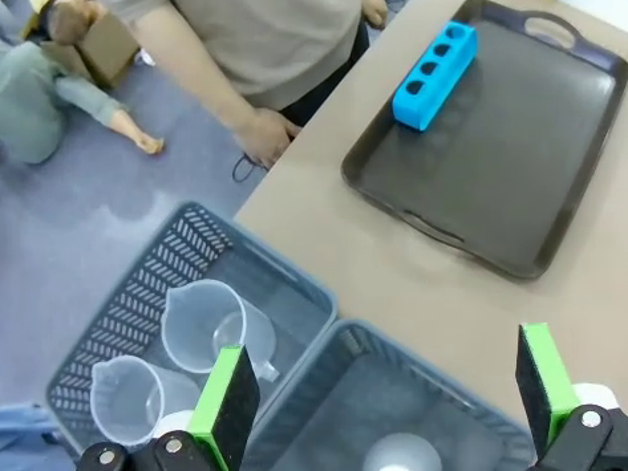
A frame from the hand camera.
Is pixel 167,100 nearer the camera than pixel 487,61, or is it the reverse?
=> Pixel 487,61.
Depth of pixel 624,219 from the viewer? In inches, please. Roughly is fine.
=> ~21 in.
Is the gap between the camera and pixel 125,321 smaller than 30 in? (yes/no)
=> Yes.
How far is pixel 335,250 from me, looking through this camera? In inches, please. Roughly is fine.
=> ~24 in.
